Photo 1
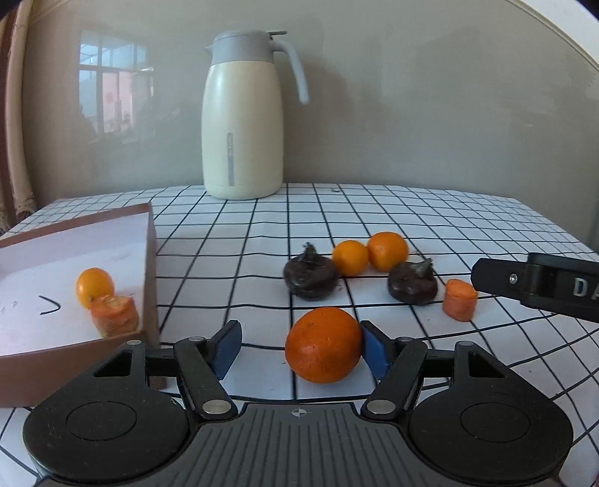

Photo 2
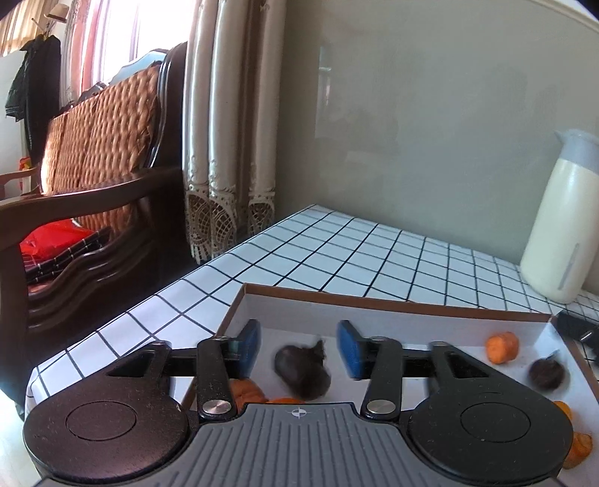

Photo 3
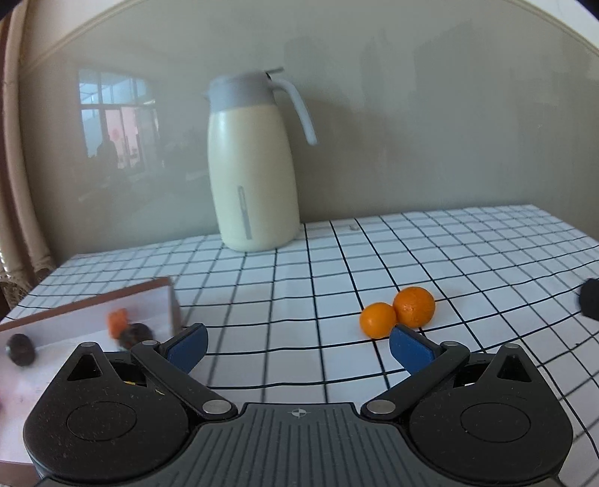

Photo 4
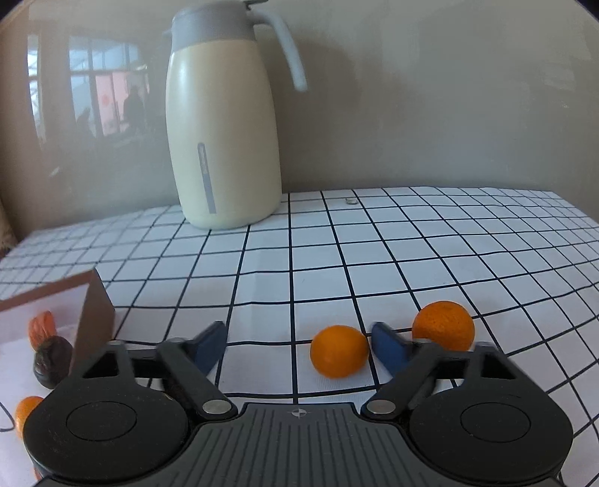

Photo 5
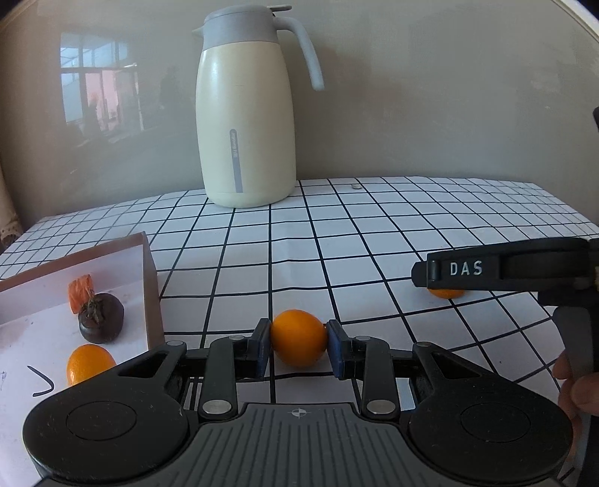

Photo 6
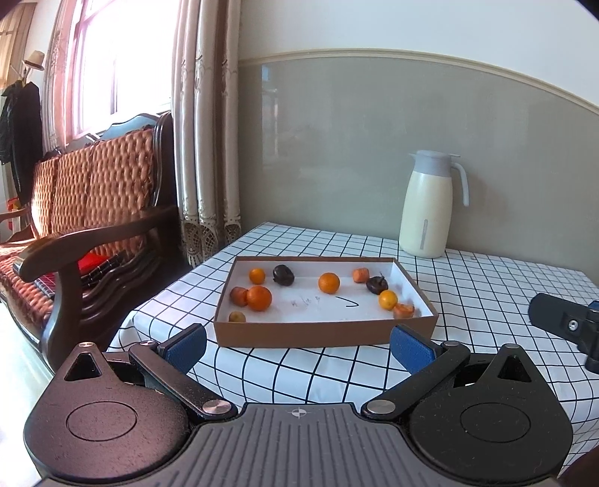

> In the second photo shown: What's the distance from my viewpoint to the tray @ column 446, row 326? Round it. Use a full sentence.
The distance between the camera and the tray @ column 446, row 326 comes out to 23 cm.
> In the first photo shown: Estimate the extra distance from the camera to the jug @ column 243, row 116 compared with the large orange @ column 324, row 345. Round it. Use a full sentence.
The depth gap between the large orange @ column 324, row 345 and the farther jug @ column 243, row 116 is 24 cm.
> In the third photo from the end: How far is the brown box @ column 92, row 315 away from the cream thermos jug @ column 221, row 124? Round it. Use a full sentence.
In the real scene, the brown box @ column 92, row 315 and the cream thermos jug @ column 221, row 124 are separated by 21 cm, point to point.
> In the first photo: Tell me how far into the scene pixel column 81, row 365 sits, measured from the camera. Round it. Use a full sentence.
Measured from the camera, pixel column 81, row 365 is 10 cm away.
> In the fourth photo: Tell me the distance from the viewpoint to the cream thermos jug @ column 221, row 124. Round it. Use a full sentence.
Looking through the camera, the cream thermos jug @ column 221, row 124 is about 25 cm away.
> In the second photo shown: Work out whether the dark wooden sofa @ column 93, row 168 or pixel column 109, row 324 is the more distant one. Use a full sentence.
Depth comparison of the dark wooden sofa @ column 93, row 168 and pixel column 109, row 324: the farther is the dark wooden sofa @ column 93, row 168.
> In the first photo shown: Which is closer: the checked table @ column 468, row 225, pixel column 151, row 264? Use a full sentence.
Between the checked table @ column 468, row 225 and pixel column 151, row 264, the lens is nearest to pixel column 151, row 264.
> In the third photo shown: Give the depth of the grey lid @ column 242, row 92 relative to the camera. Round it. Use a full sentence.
Measured from the camera, the grey lid @ column 242, row 92 is 33 cm away.
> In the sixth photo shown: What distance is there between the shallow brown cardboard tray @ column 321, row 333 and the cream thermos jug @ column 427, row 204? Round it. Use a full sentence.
The 3D distance between the shallow brown cardboard tray @ column 321, row 333 and the cream thermos jug @ column 427, row 204 comes to 45 cm.
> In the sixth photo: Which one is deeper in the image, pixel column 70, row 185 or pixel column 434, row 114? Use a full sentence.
Seen from the camera, of pixel column 434, row 114 and pixel column 70, row 185 the further one is pixel column 70, row 185.
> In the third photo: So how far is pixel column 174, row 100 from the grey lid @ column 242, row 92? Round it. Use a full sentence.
Pixel column 174, row 100 and the grey lid @ column 242, row 92 sit about 19 cm from each other.
